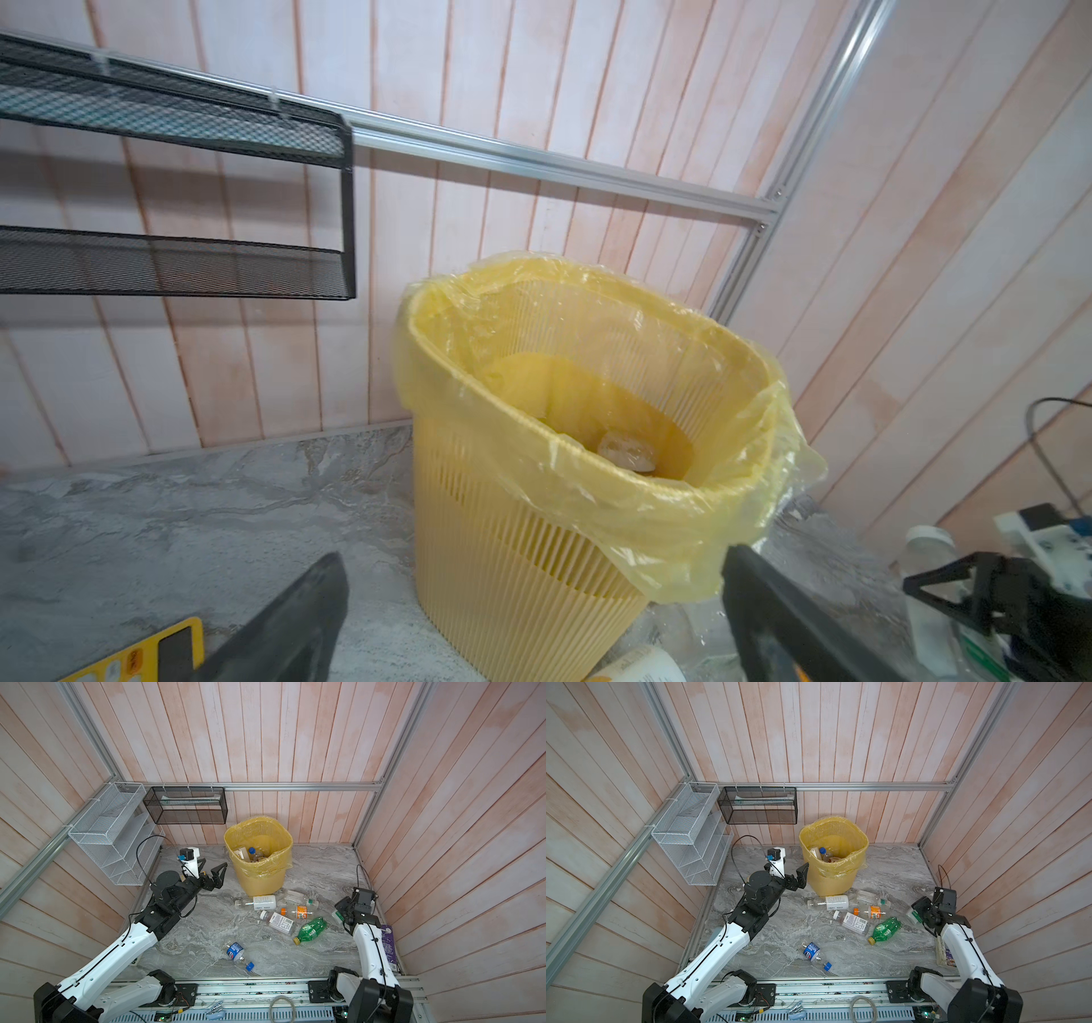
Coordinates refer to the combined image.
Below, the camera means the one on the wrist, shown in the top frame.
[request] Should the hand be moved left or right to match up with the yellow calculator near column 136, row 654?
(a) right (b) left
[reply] b
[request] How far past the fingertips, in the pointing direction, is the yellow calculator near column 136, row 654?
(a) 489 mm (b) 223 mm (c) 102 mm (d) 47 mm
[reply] c
